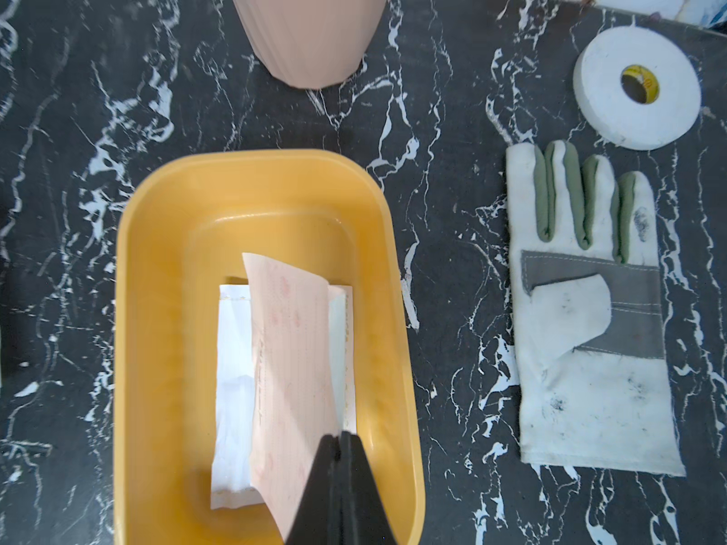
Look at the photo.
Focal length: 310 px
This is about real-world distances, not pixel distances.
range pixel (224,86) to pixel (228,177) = 4.7 inches
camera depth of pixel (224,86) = 10.4 inches
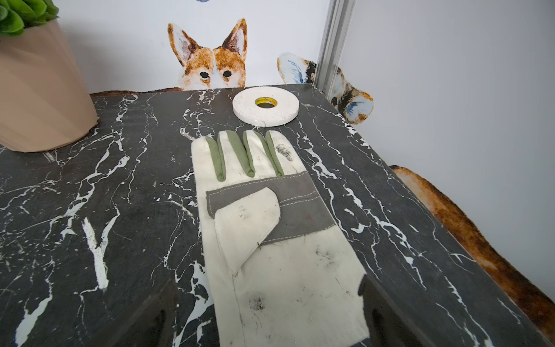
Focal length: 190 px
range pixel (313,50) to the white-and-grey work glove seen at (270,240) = 16.5 inches
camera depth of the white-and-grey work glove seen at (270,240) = 7.3 inches
